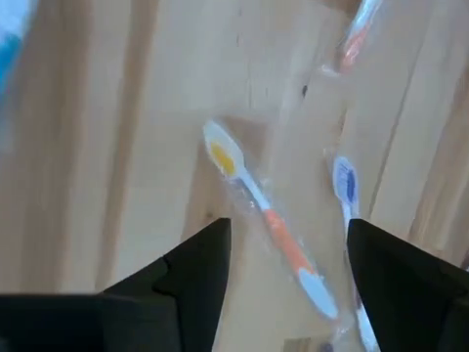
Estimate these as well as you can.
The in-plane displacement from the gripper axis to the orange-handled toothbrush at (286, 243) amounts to 0.01 m to the right and 0.06 m down.
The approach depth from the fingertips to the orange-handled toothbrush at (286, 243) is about 0.09 m.
